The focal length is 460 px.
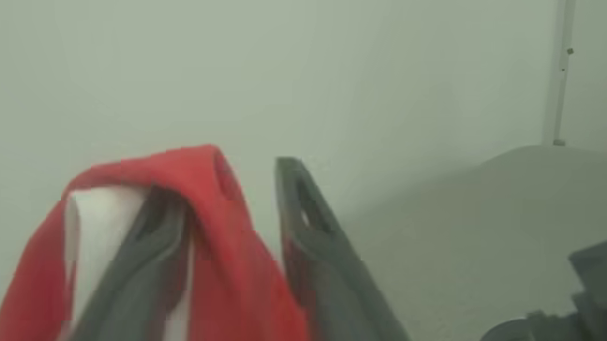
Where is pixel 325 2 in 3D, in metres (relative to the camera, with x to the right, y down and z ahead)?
(0.040, -0.301, 0.809)

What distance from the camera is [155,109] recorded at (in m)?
0.655

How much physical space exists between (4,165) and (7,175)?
0.014 meters

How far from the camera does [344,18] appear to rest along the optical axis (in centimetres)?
84.9

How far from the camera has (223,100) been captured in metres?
0.731

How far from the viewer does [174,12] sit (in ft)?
2.067

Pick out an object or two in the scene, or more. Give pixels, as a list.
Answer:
- cloth (222, 269)

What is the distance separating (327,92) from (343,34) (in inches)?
4.39

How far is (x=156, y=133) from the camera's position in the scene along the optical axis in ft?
2.192

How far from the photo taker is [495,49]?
3.508 feet

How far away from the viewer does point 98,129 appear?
23.71 inches

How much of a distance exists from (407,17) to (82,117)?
2.255 ft

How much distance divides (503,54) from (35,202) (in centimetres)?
100.1

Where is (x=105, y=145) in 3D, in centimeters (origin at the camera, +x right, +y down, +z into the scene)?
(-27.7, -3.5, 61.5)

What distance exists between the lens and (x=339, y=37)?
85.3cm
